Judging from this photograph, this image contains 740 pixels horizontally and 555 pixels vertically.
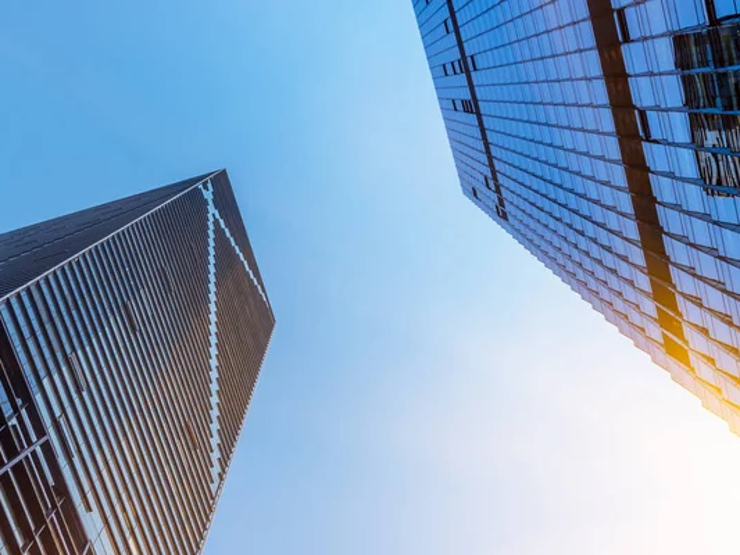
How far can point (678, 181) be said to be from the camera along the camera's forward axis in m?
31.3

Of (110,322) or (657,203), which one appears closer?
(657,203)

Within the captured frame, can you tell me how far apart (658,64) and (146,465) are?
6220 centimetres

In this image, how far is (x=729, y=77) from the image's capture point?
2375 cm

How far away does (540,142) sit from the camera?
52612mm

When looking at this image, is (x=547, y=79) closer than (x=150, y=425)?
Yes

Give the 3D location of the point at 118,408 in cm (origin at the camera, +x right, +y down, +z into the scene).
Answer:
(-2436, 1272, 6871)

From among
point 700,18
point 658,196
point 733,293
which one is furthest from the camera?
point 658,196

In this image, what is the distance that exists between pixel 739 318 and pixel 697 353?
26.9ft

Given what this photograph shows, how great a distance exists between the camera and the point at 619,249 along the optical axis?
43.0m

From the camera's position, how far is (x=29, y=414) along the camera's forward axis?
3195cm

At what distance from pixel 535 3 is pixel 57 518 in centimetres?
3757

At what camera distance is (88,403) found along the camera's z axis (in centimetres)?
6303

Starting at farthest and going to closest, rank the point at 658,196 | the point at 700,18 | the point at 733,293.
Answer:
the point at 658,196
the point at 733,293
the point at 700,18

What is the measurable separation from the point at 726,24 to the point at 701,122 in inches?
198

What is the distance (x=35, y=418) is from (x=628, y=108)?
31.0m

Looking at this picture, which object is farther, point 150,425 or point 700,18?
point 150,425

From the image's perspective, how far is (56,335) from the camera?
61184 mm

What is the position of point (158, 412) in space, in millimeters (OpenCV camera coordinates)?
(-23811, 15272, 79962)

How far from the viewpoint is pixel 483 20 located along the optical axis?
55396 mm

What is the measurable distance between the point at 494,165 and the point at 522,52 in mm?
24987

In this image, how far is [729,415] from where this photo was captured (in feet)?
117

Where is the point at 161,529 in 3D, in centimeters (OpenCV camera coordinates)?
(-2150, 2601, 7315)
